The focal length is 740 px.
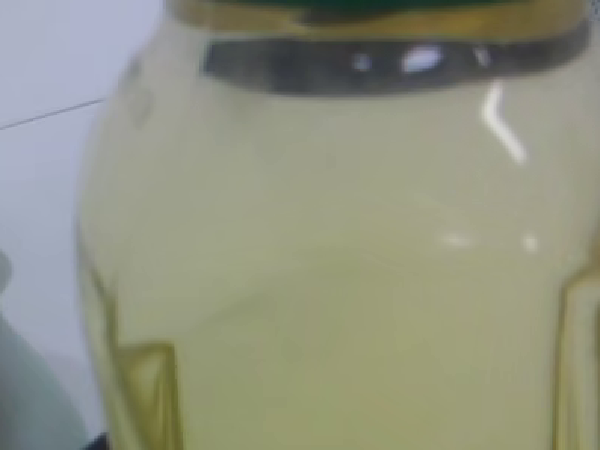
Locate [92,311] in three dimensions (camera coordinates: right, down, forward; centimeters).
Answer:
(-6.7, 2.8, 24.9)

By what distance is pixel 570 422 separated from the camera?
10.4cm

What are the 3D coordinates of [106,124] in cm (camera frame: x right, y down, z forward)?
(-8.4, -4.4, 33.7)

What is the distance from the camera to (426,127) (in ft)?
1.11

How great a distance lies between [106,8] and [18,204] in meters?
0.18

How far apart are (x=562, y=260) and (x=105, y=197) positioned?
17.6cm

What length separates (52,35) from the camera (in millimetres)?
403

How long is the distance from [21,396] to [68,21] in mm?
255

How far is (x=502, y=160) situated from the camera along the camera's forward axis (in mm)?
320

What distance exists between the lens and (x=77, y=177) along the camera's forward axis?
30.6 centimetres

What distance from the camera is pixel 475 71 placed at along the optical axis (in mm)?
369

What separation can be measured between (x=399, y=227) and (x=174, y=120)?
12.0 centimetres

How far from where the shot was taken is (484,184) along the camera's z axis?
30.7 centimetres

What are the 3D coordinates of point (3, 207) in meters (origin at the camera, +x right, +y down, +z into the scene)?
(-0.110, -0.006, 0.290)

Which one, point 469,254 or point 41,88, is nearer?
point 469,254

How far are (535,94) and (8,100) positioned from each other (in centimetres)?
24.4

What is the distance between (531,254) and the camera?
272 millimetres

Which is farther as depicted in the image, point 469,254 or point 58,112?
point 58,112

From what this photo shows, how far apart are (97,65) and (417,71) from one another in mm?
158

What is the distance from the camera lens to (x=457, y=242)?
278 mm
